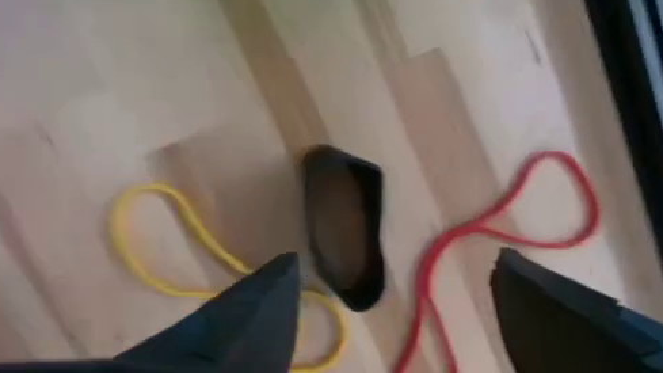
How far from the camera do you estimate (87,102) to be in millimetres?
142

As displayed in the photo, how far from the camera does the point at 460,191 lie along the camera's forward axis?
0.174m

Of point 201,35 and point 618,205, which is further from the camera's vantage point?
point 618,205

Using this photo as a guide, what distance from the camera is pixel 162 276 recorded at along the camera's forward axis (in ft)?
0.494

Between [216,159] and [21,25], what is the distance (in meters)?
0.067

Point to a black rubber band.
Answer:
(345, 228)

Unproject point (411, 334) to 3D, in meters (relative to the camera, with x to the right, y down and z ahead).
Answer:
(0.032, 0.059, 0.173)

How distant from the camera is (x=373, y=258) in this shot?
0.510ft

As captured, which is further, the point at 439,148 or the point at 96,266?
the point at 439,148

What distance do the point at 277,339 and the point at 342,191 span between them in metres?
0.081

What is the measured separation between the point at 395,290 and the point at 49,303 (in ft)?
0.384

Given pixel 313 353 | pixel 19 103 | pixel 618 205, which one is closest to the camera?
pixel 19 103

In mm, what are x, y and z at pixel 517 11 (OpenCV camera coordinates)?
(74, -70, 173)

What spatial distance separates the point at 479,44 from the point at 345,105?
0.060 metres

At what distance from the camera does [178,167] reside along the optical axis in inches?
5.87

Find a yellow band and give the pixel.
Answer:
[209,269]

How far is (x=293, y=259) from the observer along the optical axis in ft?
0.323

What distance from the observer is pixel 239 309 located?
73 millimetres

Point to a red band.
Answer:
[477, 227]

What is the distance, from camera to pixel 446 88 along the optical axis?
169 mm
